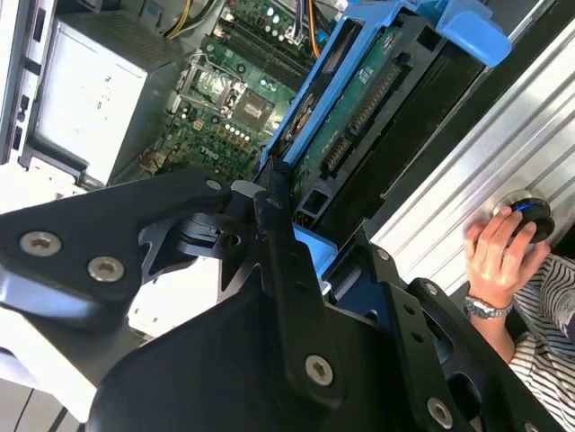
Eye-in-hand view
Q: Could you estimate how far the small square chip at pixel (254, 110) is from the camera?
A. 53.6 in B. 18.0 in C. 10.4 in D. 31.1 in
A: B
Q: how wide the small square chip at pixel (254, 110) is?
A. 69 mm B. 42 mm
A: B
